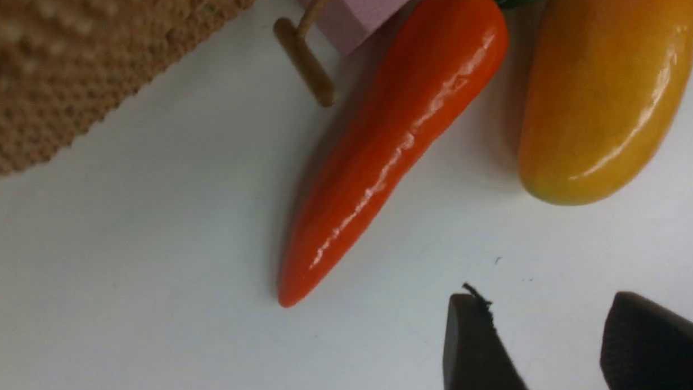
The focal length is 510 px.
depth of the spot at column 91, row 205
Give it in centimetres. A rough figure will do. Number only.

20

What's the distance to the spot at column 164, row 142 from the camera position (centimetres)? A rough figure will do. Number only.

21

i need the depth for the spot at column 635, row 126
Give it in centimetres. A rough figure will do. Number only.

20

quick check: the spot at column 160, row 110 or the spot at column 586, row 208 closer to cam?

spot at column 160, row 110

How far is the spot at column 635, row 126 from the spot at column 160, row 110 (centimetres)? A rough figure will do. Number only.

19

